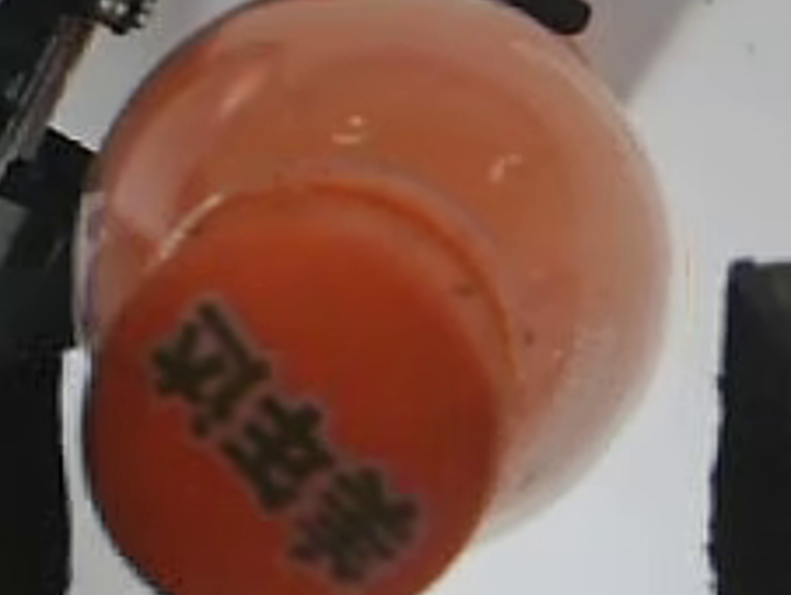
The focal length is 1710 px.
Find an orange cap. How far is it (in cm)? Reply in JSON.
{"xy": [302, 372], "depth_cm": 11.3}
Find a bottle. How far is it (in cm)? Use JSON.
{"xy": [379, 246], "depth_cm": 11.6}
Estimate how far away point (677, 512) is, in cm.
35.5
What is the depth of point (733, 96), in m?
0.350
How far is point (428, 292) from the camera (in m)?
0.114
